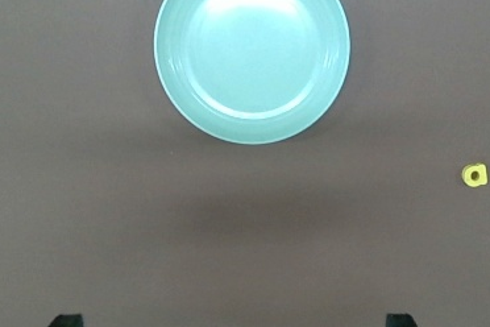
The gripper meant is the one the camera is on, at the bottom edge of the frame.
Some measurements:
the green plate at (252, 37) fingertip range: 39.8cm
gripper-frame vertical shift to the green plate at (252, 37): 12.8cm up
